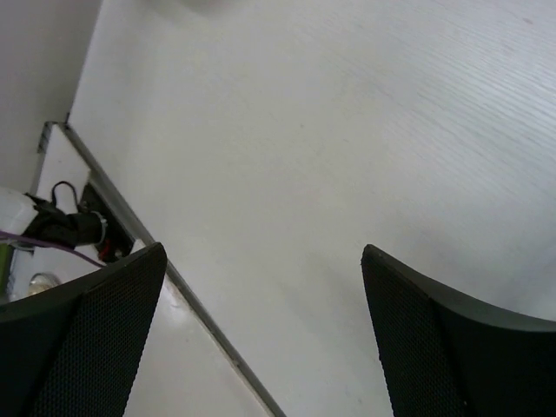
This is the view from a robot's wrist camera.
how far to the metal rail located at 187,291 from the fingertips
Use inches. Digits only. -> 16.7
